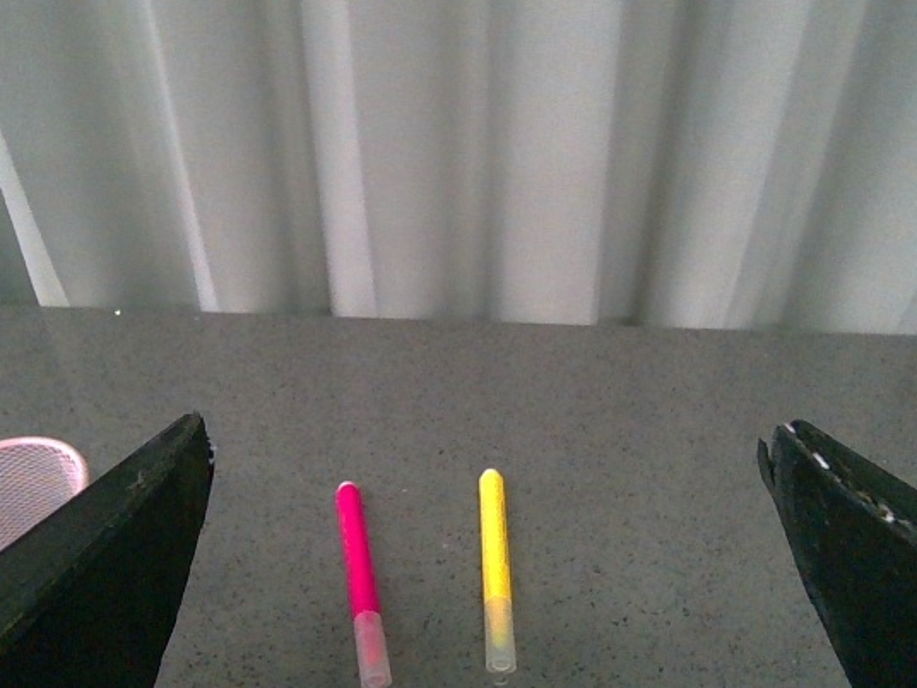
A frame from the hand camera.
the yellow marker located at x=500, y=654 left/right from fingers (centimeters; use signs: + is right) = +3
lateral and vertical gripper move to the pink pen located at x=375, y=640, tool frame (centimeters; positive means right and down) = -3, +28
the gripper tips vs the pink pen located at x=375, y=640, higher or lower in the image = higher
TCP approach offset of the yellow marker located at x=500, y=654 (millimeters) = 137
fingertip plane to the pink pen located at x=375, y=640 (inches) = 6
